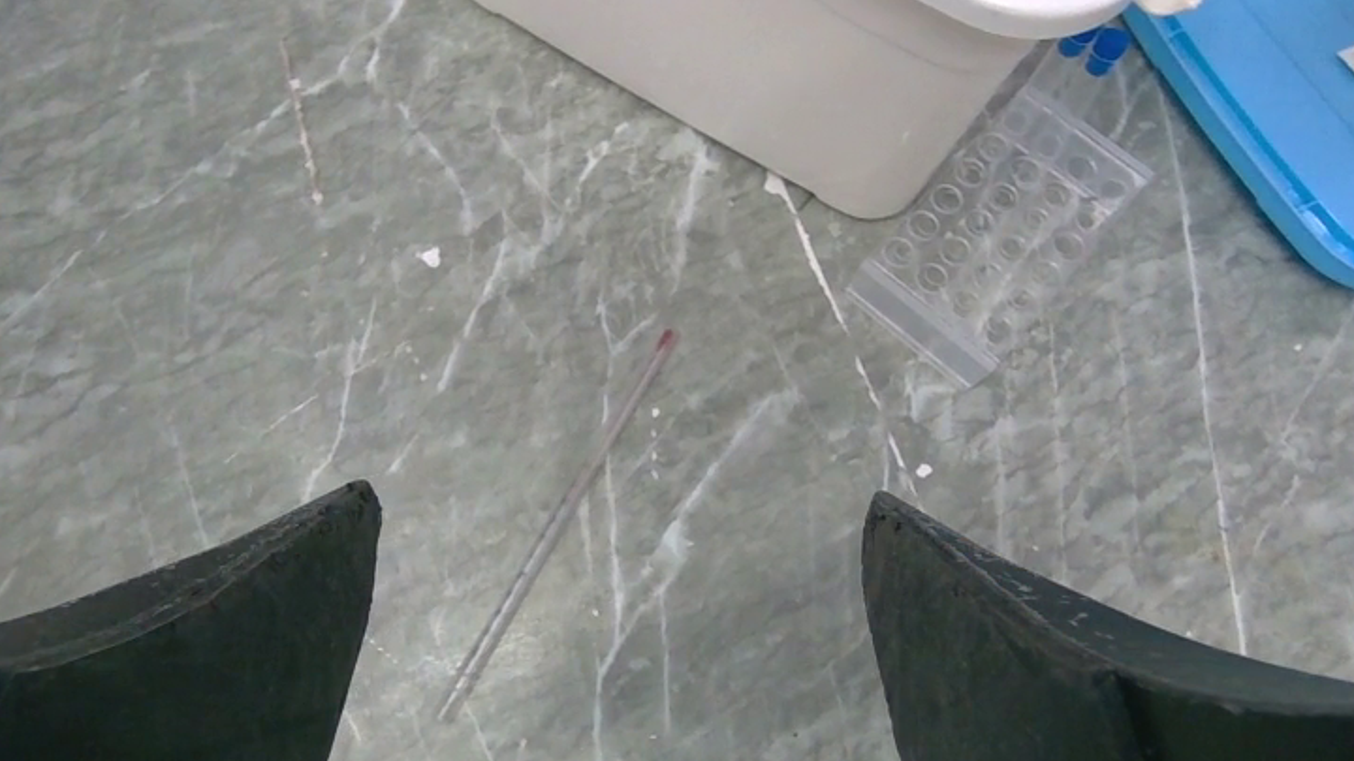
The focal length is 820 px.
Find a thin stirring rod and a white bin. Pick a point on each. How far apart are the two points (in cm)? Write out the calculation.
Thin stirring rod: at (476, 660), depth ≈ 35.2 cm
White bin: at (830, 55), depth ≈ 30.1 cm
Gap in the image plane ≈ 28.0 cm
Depth gap = 35.2 - 30.1 = 5.1 cm
Straight-line distance = √(gap in the image plane² + depth gap²) = √(28.0² + 5.1²) = 28.5 cm
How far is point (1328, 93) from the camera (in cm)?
41.5
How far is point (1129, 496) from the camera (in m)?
0.38
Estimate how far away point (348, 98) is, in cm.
42.4
